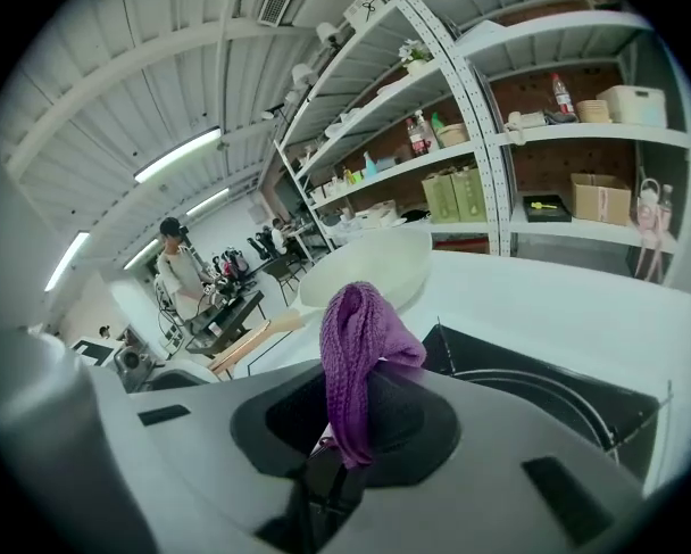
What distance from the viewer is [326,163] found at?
6.042 ft

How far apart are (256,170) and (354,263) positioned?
5.109m

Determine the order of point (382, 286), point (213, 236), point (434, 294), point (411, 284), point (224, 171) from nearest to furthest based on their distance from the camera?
point (411, 284) < point (434, 294) < point (382, 286) < point (224, 171) < point (213, 236)

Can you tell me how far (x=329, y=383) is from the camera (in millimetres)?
84

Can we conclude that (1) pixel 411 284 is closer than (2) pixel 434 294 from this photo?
Yes

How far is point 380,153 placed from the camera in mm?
1571

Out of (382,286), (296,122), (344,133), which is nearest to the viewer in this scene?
(382,286)

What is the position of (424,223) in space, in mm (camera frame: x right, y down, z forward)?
(544, -368, 1096)

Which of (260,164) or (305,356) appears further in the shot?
(260,164)

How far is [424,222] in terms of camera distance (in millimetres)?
1103

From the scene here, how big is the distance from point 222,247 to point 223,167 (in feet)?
8.186

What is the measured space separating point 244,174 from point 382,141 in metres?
4.113

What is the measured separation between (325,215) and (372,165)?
0.870 metres

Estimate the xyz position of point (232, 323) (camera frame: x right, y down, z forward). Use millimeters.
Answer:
(-792, 328, 1065)

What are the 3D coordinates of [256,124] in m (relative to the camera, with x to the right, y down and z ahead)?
(-1.557, -2.640, 2.202)

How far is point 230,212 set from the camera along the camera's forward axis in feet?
15.148

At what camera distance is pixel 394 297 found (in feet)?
0.834

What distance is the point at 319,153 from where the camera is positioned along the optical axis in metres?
1.340

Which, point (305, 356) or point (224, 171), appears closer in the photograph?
point (305, 356)

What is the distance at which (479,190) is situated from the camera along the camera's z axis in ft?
2.294

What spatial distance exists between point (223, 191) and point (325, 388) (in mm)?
5116

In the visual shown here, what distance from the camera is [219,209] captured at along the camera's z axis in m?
4.482

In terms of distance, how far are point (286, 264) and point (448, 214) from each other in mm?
2063
